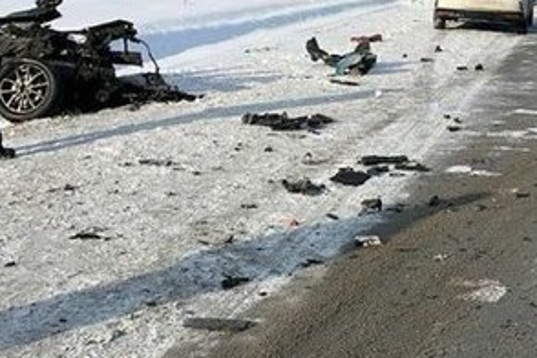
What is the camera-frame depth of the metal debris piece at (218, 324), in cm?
477.5
